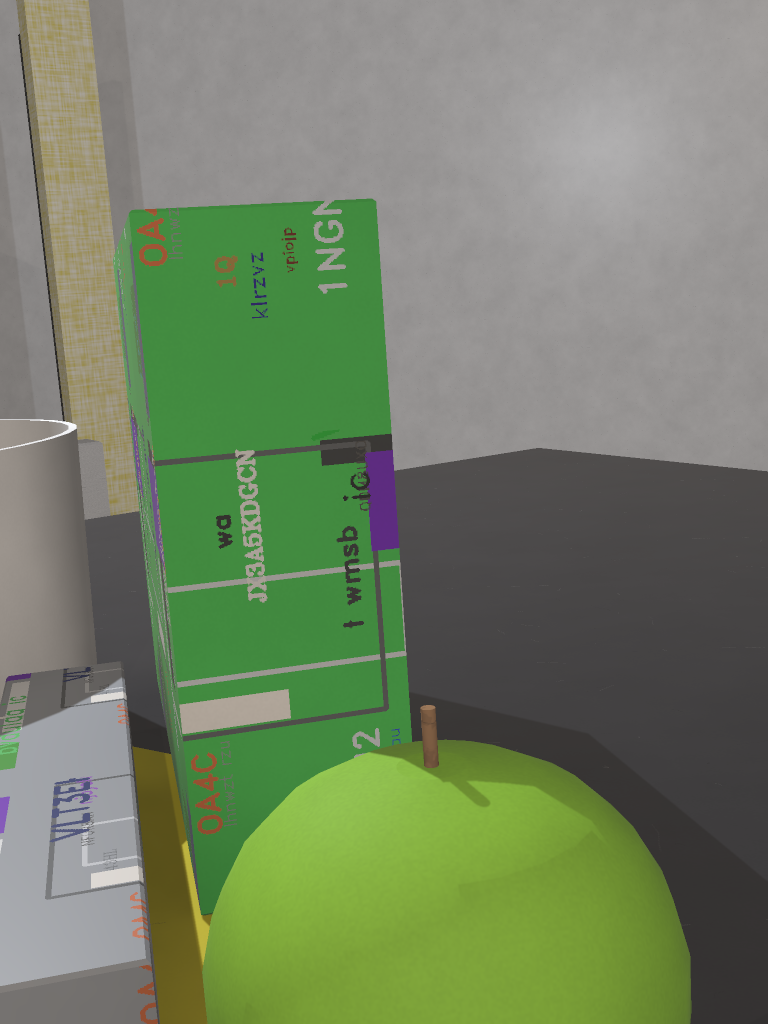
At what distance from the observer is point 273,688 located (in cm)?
29.9

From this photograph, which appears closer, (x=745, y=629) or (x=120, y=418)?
(x=745, y=629)

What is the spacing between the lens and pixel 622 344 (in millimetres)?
2763

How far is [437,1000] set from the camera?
16.4 centimetres

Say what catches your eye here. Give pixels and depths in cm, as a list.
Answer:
- box (263,501): 29.1 cm

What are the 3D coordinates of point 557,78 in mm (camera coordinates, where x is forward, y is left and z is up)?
(2694, -400, 1000)

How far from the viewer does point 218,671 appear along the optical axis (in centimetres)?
29.5

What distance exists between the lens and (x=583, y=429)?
9.278 feet

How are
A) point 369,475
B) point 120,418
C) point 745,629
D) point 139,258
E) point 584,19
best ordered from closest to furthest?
point 139,258
point 369,475
point 745,629
point 120,418
point 584,19

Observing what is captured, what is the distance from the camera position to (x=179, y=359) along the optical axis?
0.28 m

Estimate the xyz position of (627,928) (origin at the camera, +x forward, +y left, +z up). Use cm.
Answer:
(17.7, -3.7, -6.3)

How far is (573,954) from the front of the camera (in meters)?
0.17

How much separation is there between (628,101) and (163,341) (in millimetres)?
2612

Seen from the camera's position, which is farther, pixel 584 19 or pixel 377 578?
pixel 584 19

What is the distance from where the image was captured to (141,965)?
0.669 feet

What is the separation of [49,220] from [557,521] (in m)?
1.79

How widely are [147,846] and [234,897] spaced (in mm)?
168

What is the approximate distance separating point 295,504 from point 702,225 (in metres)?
2.57
